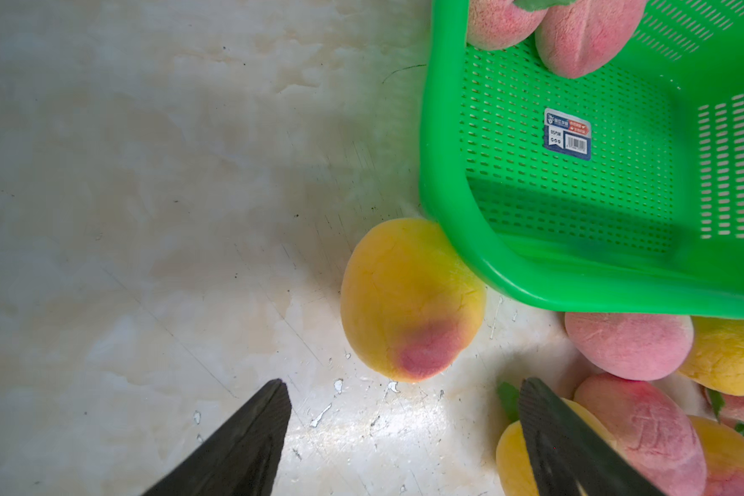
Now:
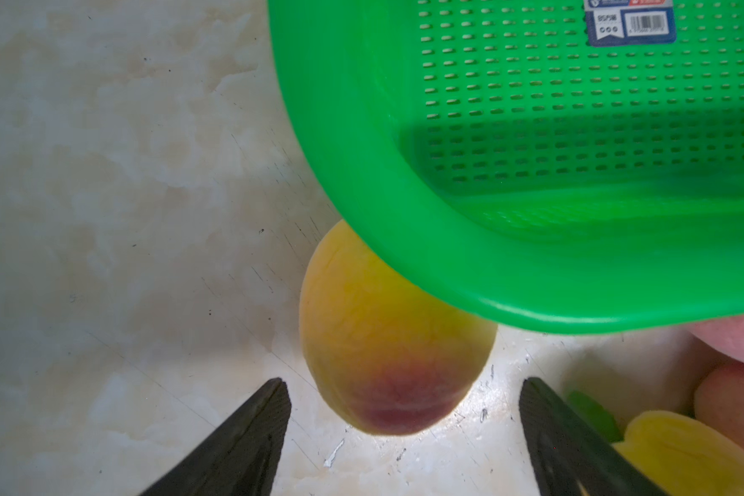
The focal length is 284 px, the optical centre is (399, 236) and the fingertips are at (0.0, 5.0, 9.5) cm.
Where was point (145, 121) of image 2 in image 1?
[211, 98]
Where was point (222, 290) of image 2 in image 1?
[251, 258]
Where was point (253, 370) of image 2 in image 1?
[265, 333]
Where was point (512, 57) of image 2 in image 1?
[498, 139]
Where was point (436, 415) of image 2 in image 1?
[437, 369]
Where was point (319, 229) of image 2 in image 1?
[344, 226]
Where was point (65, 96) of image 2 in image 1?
[139, 53]
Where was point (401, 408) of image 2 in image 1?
[426, 354]
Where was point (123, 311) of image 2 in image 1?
[149, 258]
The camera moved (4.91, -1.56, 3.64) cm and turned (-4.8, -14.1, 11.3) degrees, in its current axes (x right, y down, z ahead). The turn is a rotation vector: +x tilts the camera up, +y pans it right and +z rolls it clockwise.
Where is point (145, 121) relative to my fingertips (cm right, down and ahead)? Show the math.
Match in image 1: (211, 98)
Lens distortion: small
Corrected for the turn = (211, 98) rotated by (4.8, 14.1, -11.3) degrees = (272, 118)
Shift in x = 272 - 145 = 127 px
Pixels from centre = 272 - 399 = -127 px
Depth = (focal length * move right - pixels from centre * move ahead) / shift = (284 * 4.91 - (-127) * 3.64) / 127 = (1394.44 - (-462.28)) / 127 = 1856.72 / 127 = 14.6 cm
Right of the camera: about -13.1 cm
Down from the camera: about -5.5 cm
From the fingertips = (right, down, depth) - fingertips = (-13.1, -5.5, 14.6) - (0.0, 5.0, 9.5) = (-13.1, -10.5, 5.1) cm
Would closing now pinch that exact spot? no
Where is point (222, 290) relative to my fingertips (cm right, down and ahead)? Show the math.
Match in image 1: (251, 258)
Lens distortion: small
Corrected for the turn = (251, 258) rotated by (4.8, 14.1, -11.3) degrees = (336, 253)
Shift in x = 336 - 222 = 114 px
Pixels from centre = 336 - 399 = -63 px
Depth = (focal length * move right - pixels from centre * move ahead) / shift = (284 * 4.91 - (-63) * 3.64) / 114 = (1394.44 - (-229.32)) / 114 = 1623.76 / 114 = 14.2 cm
Right of the camera: about -8.9 cm
Down from the camera: about 2.5 cm
From the fingertips = (right, down, depth) - fingertips = (-8.9, 2.5, 14.2) - (0.0, 5.0, 9.5) = (-8.9, -2.5, 4.7) cm
Would closing now pinch that exact spot? no
